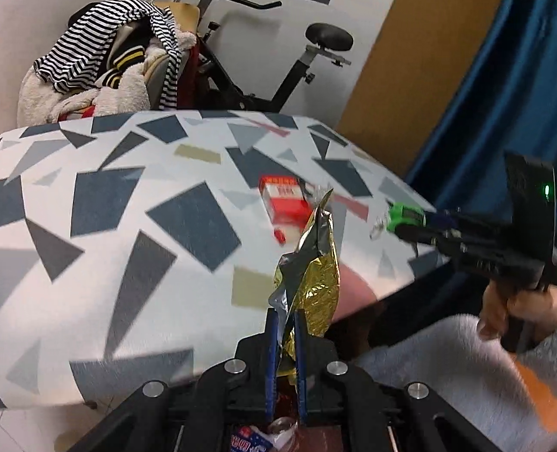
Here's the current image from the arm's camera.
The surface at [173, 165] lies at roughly 16 in from the camera.
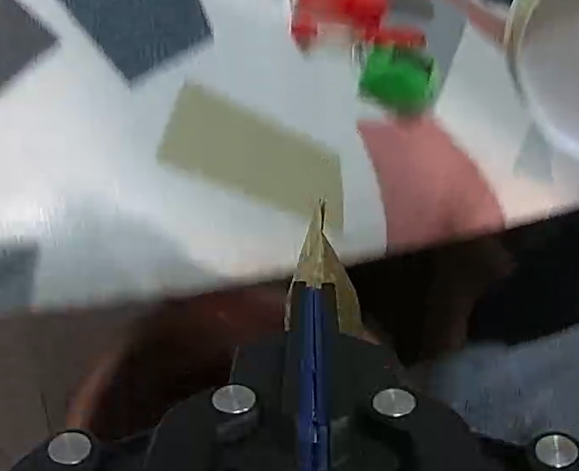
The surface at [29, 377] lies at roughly 23 in from the camera.
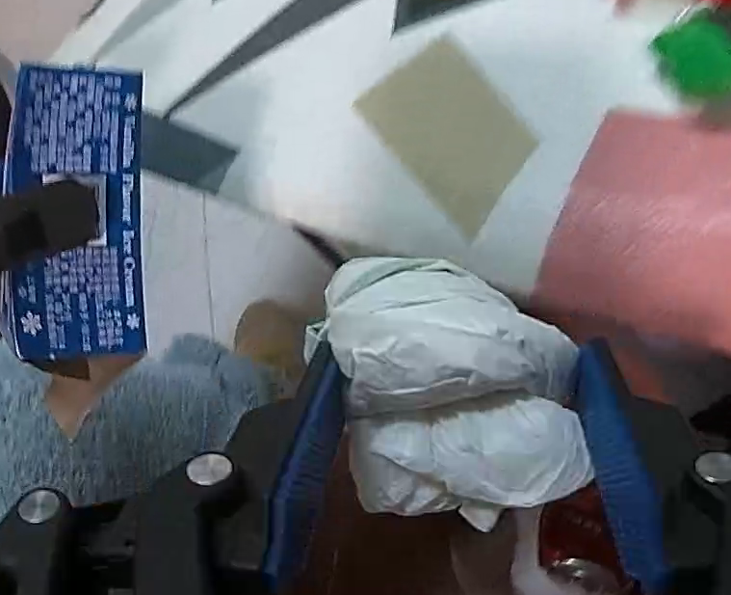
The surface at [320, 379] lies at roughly 4 in from the camera.
